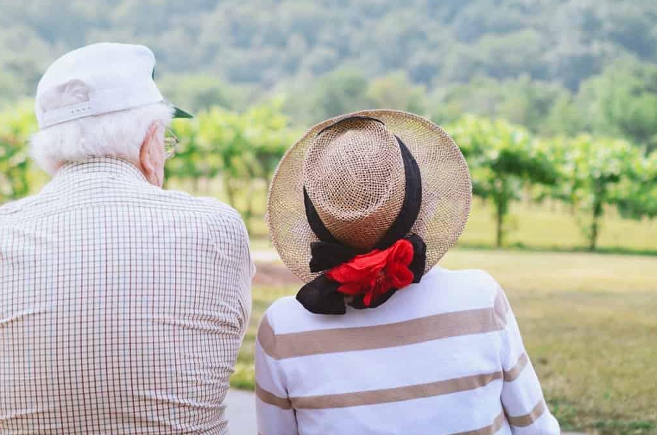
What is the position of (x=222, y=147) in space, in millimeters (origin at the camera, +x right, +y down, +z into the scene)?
(-1357, -908, 13447)

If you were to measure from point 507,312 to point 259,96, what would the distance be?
24.9m

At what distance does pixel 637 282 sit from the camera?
5638 millimetres

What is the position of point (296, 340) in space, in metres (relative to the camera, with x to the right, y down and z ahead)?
(-0.07, 0.26, 2.21)

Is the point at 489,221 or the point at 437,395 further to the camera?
the point at 489,221

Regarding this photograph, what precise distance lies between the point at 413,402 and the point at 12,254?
87cm

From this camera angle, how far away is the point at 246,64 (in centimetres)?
3168

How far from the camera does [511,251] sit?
25.1 feet

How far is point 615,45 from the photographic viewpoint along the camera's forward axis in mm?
7007

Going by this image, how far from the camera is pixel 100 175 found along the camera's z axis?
7.40 feet

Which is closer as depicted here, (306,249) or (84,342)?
(84,342)

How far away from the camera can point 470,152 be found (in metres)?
8.83

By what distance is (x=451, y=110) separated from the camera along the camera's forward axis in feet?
42.6

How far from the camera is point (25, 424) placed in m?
2.13

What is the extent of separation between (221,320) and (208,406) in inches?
7.4

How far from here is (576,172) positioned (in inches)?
291

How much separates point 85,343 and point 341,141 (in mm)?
667

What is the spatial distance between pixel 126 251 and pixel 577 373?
3501 millimetres

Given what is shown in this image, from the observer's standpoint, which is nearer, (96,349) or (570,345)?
(96,349)

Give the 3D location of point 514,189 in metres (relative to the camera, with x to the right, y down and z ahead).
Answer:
(1.49, -0.22, 8.35)

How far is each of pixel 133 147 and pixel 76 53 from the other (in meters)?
0.24

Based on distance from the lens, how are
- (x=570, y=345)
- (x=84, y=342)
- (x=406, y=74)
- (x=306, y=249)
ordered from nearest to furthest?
(x=84, y=342) < (x=306, y=249) < (x=570, y=345) < (x=406, y=74)

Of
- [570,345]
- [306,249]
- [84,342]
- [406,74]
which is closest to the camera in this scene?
[84,342]
